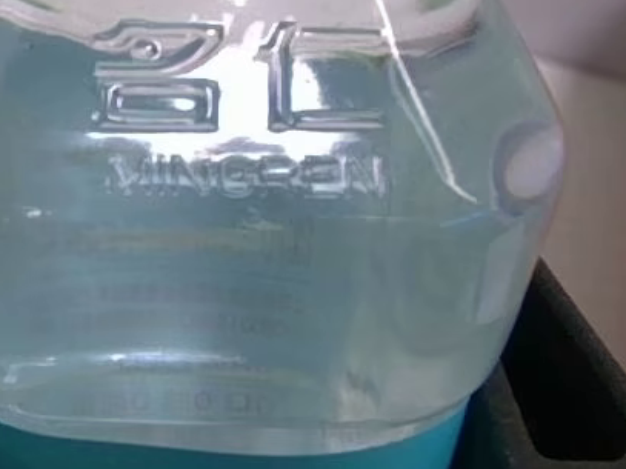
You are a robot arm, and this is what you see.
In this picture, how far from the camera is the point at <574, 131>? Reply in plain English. Looking through the camera, the point at <574, 131> is about 15.9 inches away.
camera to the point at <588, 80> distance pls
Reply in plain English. In this image, the depth of the point at <588, 80> is roughly 16.8 inches.
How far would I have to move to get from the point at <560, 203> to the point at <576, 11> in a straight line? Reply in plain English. Straight-line distance, the point at <560, 203> to the point at <576, 11>: 3.3 inches.
